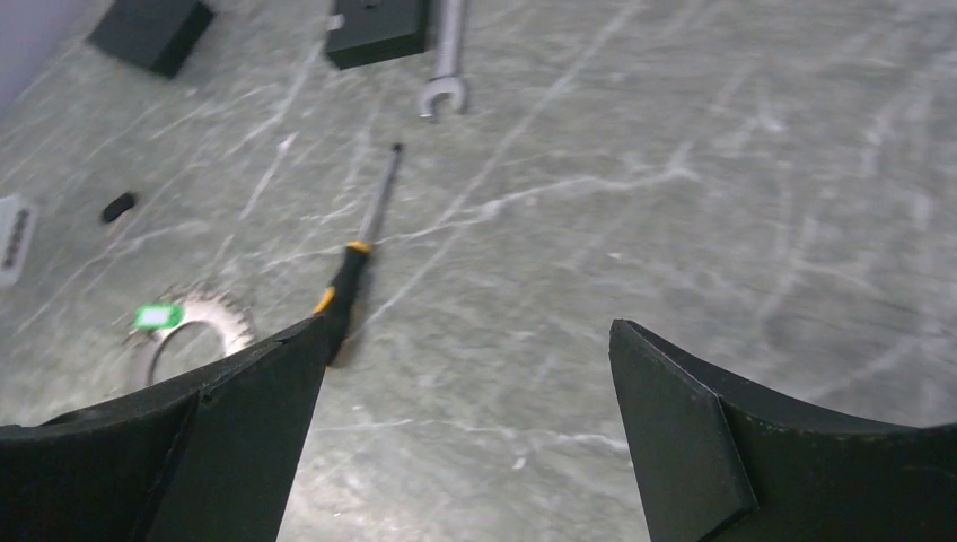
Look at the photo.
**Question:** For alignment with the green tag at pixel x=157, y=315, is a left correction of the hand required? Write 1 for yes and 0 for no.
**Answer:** 1

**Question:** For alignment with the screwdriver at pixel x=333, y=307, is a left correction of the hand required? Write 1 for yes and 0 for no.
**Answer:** 1

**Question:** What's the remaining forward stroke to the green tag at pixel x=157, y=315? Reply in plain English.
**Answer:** In the gripper's forward direction, the gap from the tips to the green tag at pixel x=157, y=315 measures 17.7 centimetres.

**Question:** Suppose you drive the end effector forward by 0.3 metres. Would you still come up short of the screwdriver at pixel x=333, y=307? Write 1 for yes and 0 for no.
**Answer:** 0

